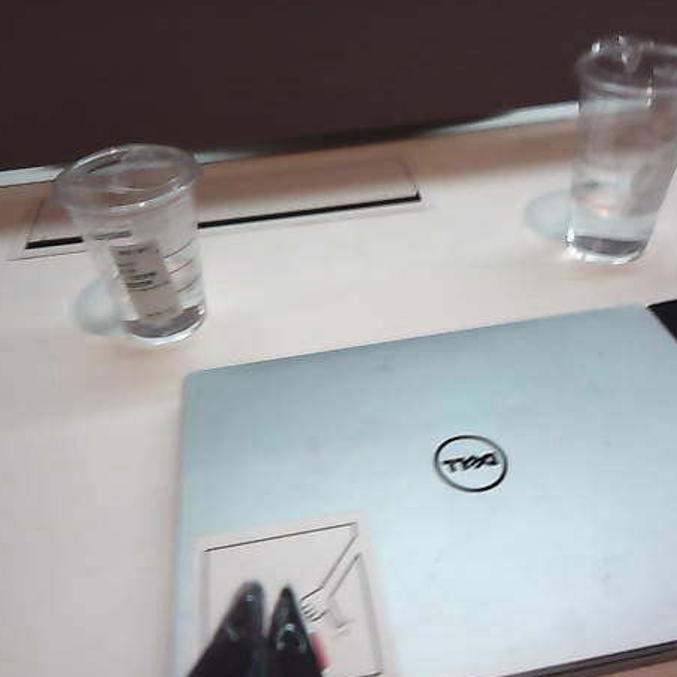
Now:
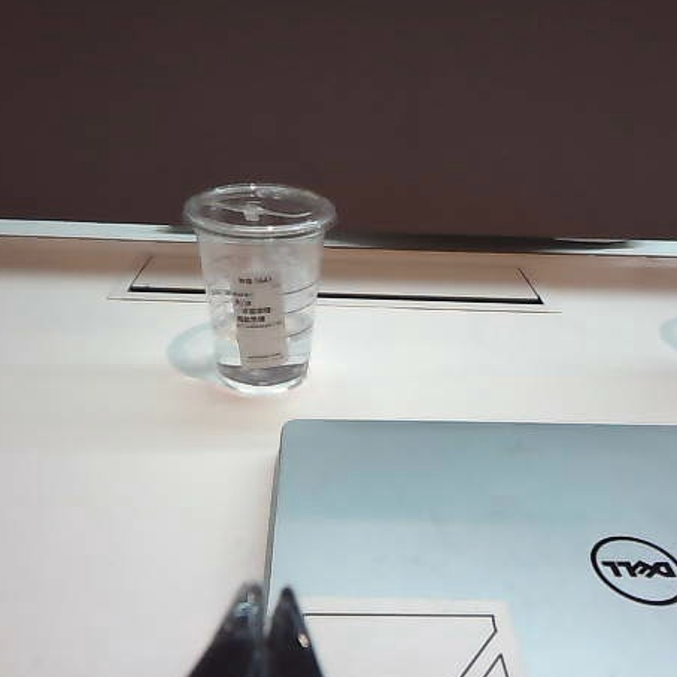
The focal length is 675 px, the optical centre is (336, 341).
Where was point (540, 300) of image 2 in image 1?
[418, 196]
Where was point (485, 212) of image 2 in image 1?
[361, 109]
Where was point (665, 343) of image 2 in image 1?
[526, 227]
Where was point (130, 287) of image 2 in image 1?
[26, 243]
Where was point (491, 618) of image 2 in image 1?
[353, 525]
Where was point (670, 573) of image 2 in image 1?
[494, 461]
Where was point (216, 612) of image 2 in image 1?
[143, 554]
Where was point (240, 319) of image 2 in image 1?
[130, 285]
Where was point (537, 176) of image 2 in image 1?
[405, 67]
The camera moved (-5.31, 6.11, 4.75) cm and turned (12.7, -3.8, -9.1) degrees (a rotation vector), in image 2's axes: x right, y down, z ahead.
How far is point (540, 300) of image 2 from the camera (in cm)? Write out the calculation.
Same point in image 1: (418, 196)
Lens distortion: small
Corrected for the turn = (418, 196) rotated by (-12.7, 3.8, 9.1) degrees = (472, 365)
Shift in x = 472 - 540 = -68 px
Pixels from centre = 472 - 336 = 136 px
Depth = (focal length · move right - pixels from centre · move ahead) / shift = (675 · (-5.31) - 136 · 4.75) / (-68) = (-3584.25 - 646) / (-68) = -4230.25 / (-68) = 62.2 cm
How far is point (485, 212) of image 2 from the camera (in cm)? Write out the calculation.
Same point in image 1: (361, 109)
Lens distortion: small
Corrected for the turn = (361, 109) rotated by (-12.7, 3.8, 9.1) degrees = (427, 275)
Shift in y = 275 - 212 = 63 px
Pixels from centre = 275 - 341 = -66 px
Depth = (focal length · move down - pixels from centre · move ahead) / shift = (675 · 6.11 - (-66) · 4.75) / 63 = (4124.25 - (-313.5)) / 63 = 4437.75 / 63 = 70.4 cm
